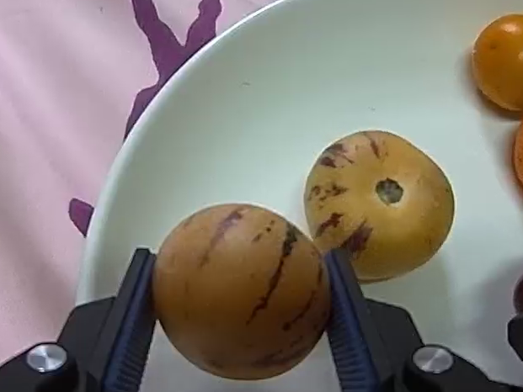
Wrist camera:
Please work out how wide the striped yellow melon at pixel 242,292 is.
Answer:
roughly 3.7 centimeters
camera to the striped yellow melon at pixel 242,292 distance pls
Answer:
9.7 centimeters or so.
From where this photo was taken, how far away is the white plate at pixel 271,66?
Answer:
Roughly 18.2 centimeters from the viewpoint.
